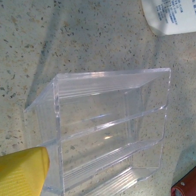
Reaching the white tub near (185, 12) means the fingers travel 6.5 centimeters right, 7.0 centimeters up and 13.1 centimeters forward.
